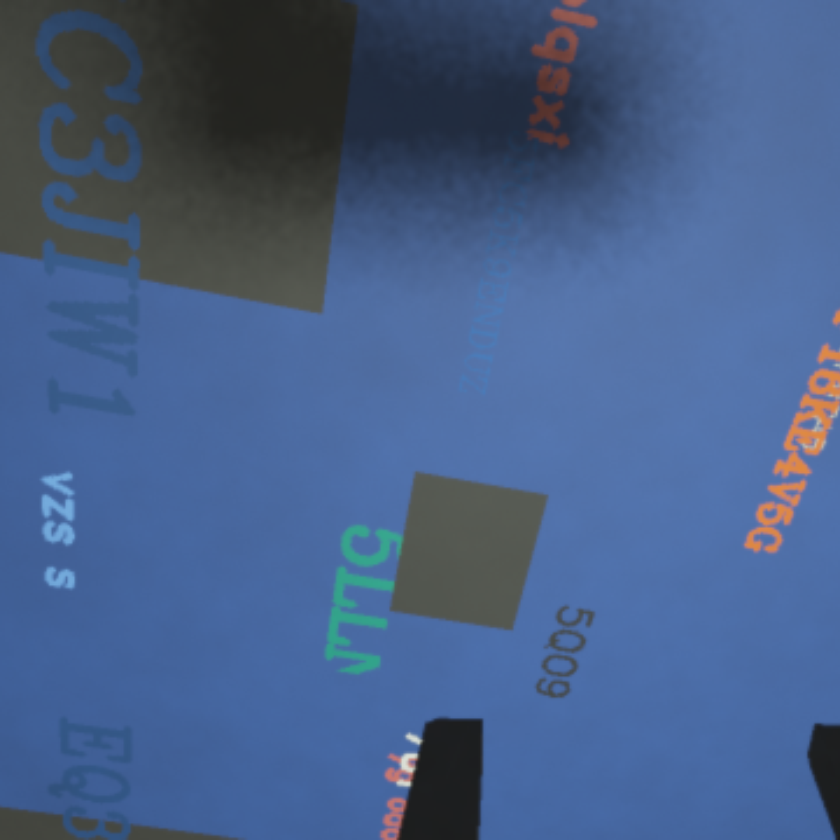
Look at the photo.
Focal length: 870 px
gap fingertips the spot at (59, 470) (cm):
24.6
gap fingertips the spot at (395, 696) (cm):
24.6
